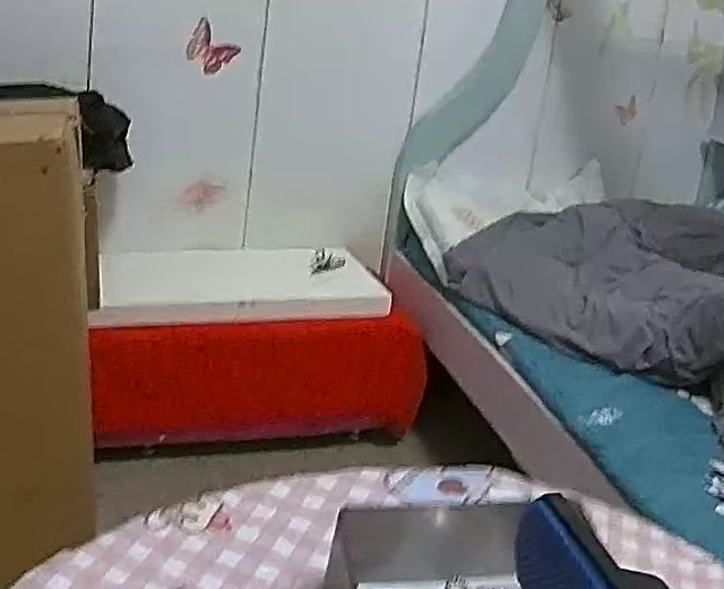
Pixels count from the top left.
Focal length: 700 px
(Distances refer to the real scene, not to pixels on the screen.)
From the spot at pixel (46, 261) to the spot at pixel (450, 238) it is 0.97 metres.
The depth at the spot at pixel (46, 261) is 0.85 metres.
Of the two, the spot at pixel (553, 202) and the spot at pixel (663, 312), the one nearest the camera is the spot at pixel (663, 312).
The spot at pixel (553, 76) sits 1.80 metres from the camera.
The segment joining the spot at pixel (61, 114) and the spot at pixel (208, 557) has a length of 0.76 metres.
Between the spot at pixel (208, 557) and the spot at pixel (61, 114), the one that lies farther from the camera is the spot at pixel (61, 114).
The estimated depth of the spot at pixel (450, 238) from the camera is 1.60 metres.
